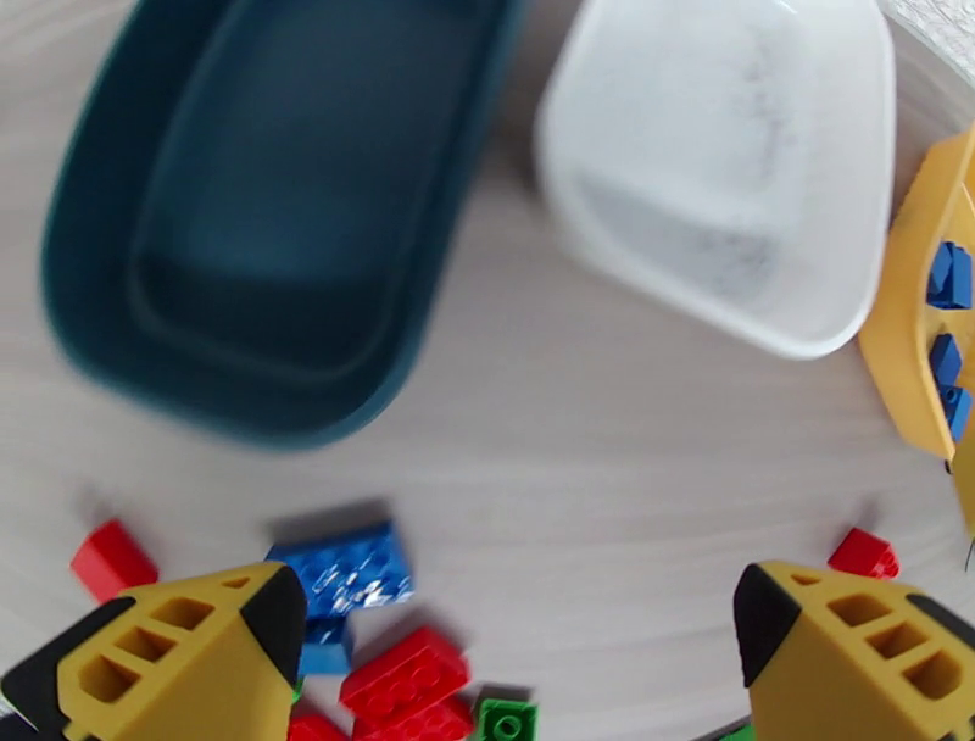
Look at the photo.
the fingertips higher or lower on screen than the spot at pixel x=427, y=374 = lower
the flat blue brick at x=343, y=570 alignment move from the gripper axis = left by 0.069 meters, down by 0.083 meters
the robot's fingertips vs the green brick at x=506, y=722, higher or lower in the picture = higher
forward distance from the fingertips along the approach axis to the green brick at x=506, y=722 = 0.051 meters
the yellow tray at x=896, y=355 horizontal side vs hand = right
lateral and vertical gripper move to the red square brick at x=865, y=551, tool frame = right by 0.234 meters, down by 0.136 meters
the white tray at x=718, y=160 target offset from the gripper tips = right by 0.109 meters, up by 0.071 meters, forward by 0.191 meters
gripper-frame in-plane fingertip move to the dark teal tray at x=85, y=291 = left by 0.174 meters, up by 0.040 meters
